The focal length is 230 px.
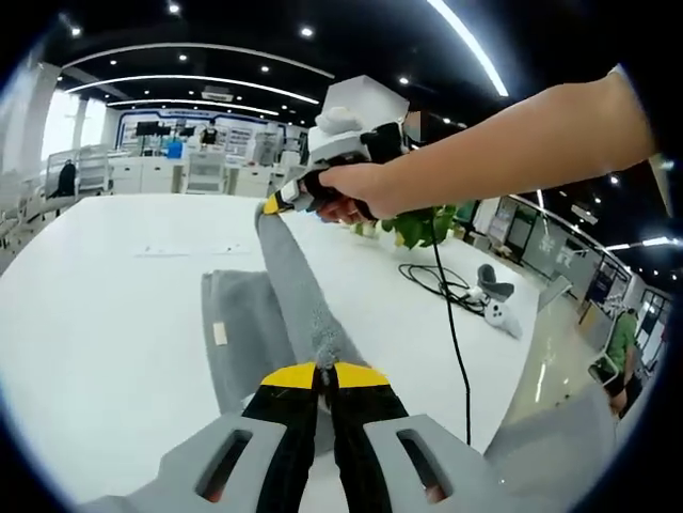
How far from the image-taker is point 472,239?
2646mm

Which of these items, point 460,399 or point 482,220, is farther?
point 482,220

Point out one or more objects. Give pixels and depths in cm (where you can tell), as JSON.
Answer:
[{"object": "grey towel", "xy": [280, 310]}, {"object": "white table", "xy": [106, 321]}, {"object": "green plant", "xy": [422, 227], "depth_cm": 63.3}, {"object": "small pale tag", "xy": [220, 333], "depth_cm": 26.3}, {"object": "white controller", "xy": [501, 312], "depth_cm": 47.0}, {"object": "black cable", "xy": [451, 326]}]

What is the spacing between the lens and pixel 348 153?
0.27 m

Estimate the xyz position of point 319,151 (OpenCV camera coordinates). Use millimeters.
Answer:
(-20, -138, 264)

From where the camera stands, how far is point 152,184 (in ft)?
5.85

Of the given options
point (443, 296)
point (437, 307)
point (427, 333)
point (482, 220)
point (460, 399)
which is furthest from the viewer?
point (482, 220)

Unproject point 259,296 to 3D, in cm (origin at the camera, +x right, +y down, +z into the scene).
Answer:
(-12.7, 6.1, 36.5)

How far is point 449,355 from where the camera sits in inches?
13.57

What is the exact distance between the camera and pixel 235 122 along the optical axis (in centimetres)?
519.2

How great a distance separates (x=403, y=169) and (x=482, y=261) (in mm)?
1318

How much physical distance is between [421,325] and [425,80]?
3851 millimetres

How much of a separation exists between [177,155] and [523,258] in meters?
7.77

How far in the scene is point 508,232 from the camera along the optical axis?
4.92m

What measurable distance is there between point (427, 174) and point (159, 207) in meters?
0.82

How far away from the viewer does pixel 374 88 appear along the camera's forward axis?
2.92m

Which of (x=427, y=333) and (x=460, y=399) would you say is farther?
(x=427, y=333)

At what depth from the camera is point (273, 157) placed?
127.61 inches
